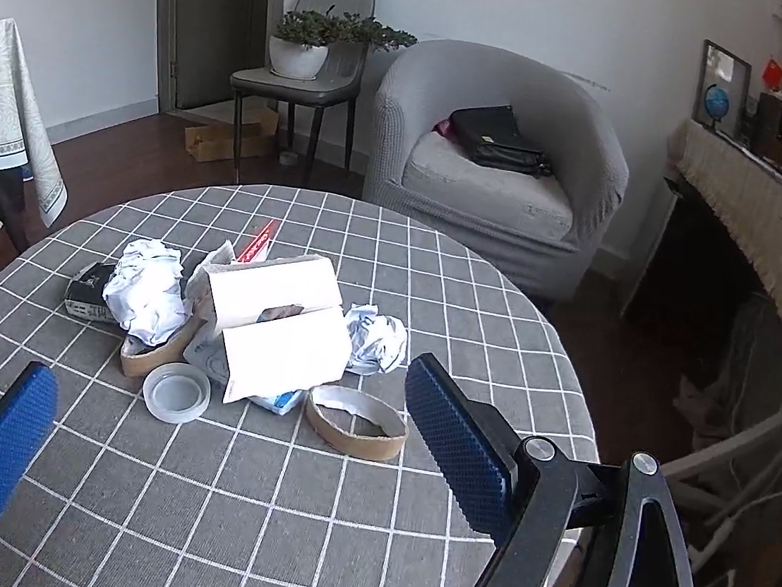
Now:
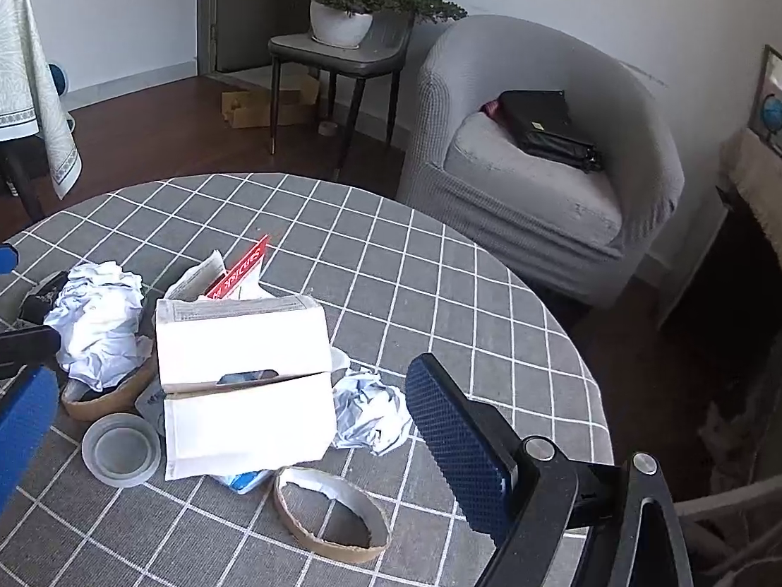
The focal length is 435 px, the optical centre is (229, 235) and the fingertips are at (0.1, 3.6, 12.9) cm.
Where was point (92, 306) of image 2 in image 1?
[145, 273]
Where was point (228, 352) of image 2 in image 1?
[263, 296]
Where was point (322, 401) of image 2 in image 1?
[337, 327]
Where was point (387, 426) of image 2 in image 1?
[389, 344]
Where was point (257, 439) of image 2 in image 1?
[291, 361]
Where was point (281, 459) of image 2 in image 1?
[311, 379]
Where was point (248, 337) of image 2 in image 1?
[278, 281]
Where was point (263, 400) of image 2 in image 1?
[293, 329]
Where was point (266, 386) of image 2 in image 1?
[295, 317]
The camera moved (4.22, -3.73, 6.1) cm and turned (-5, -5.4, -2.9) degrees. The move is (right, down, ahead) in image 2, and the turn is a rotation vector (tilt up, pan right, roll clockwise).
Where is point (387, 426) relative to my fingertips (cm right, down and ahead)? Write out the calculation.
In image 1: (389, 344)
Lens distortion: too large to triangulate
Depth by eye: about 17.3 cm
Right of the camera: about 7.1 cm
Down from the camera: about 8.6 cm
From the fingertips = (right, down, depth) - fingertips = (7.1, 8.6, 17.3) - (0.1, 3.6, 12.9) = (7.0, 5.0, 4.4) cm
Is that point where the fingertips would close? no
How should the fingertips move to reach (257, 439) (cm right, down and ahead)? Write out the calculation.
In image 1: (291, 361)
Lens distortion: too large to triangulate
Depth by eye: about 16.8 cm
Right of the camera: about 1.2 cm
Down from the camera: about 8.5 cm
From the fingertips = (right, down, depth) - fingertips = (1.2, 8.5, 16.8) - (0.1, 3.6, 12.9) = (1.1, 4.9, 3.9) cm
Is that point where the fingertips would close? no
